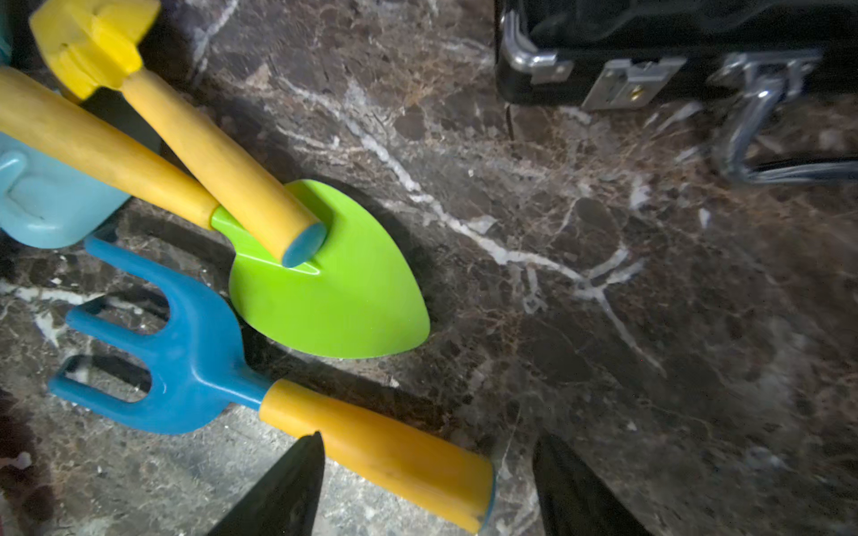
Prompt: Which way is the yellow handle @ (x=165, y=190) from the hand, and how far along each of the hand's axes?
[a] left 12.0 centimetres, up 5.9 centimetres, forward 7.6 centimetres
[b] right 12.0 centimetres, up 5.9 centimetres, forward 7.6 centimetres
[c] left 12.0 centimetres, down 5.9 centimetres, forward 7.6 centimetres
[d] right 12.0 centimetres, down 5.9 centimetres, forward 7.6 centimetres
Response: a

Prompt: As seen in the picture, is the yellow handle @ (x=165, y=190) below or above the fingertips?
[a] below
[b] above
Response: b

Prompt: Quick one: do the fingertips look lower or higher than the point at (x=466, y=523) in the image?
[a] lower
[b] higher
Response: b

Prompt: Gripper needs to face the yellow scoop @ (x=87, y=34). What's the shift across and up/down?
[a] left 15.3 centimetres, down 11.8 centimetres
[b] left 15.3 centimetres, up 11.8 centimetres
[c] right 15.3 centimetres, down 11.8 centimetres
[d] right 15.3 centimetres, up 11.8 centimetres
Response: b

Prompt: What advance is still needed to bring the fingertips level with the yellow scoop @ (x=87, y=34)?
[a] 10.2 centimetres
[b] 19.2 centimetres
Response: a

